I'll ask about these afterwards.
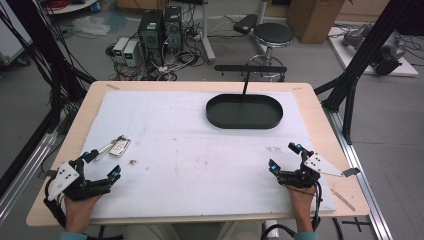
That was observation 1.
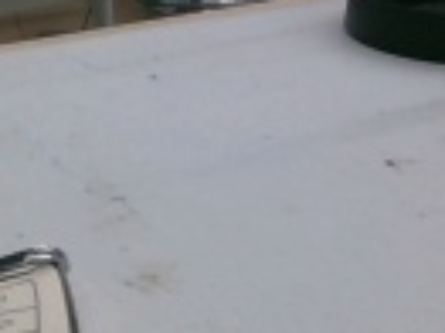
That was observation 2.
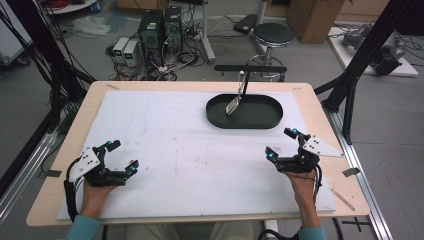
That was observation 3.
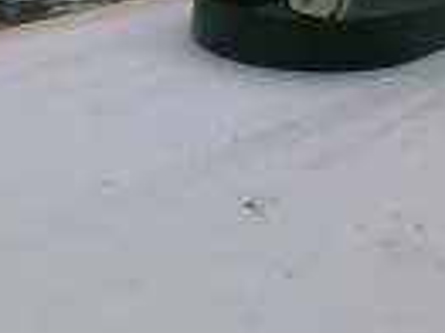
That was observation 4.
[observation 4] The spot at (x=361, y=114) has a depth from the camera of 35.0cm.
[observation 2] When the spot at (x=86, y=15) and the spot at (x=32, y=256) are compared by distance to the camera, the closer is the spot at (x=32, y=256).
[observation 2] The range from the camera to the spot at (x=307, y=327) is 21.7cm.
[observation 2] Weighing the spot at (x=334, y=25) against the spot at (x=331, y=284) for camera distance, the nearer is the spot at (x=331, y=284).
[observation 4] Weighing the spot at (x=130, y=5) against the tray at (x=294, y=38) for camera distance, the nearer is the tray at (x=294, y=38).
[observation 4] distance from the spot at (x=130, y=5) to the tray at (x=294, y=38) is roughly 17.2cm
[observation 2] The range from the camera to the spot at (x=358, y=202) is 28.5cm.
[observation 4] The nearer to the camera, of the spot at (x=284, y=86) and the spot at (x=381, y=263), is the spot at (x=381, y=263).
